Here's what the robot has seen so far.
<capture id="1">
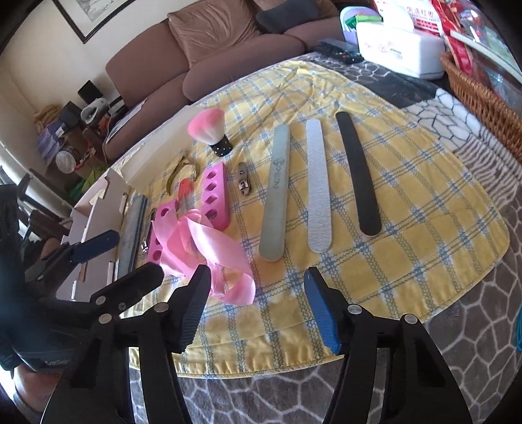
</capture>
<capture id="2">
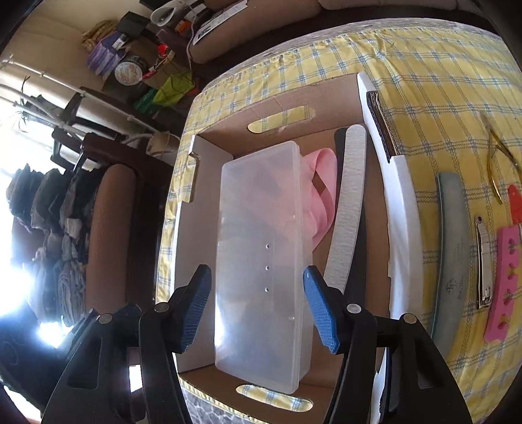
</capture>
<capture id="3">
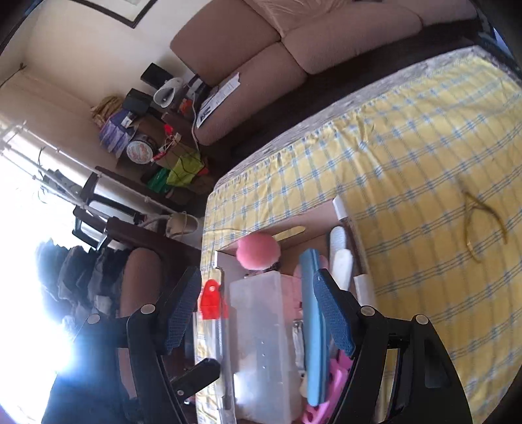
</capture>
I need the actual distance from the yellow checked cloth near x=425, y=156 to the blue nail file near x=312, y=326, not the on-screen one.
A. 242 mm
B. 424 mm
A. 242 mm
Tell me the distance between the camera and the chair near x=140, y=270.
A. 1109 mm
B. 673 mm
B. 673 mm
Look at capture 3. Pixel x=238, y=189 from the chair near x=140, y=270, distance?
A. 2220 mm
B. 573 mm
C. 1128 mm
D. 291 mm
B. 573 mm
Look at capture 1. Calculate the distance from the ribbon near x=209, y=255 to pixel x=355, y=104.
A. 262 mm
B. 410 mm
A. 262 mm
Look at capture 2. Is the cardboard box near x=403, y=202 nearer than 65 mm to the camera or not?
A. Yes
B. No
B. No
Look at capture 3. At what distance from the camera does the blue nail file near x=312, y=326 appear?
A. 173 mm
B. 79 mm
A. 173 mm
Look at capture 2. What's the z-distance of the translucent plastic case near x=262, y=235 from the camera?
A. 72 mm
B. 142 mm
B. 142 mm
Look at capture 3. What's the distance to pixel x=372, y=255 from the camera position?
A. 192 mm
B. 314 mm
A. 192 mm
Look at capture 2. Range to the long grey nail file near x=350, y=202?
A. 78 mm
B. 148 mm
B. 148 mm
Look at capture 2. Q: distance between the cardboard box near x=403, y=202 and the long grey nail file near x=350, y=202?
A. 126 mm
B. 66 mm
B. 66 mm
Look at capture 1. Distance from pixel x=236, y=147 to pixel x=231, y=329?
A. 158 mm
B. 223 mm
B. 223 mm
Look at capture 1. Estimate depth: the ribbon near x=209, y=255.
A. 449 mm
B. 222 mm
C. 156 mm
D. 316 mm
C. 156 mm
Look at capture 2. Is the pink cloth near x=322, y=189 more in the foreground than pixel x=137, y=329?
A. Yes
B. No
B. No
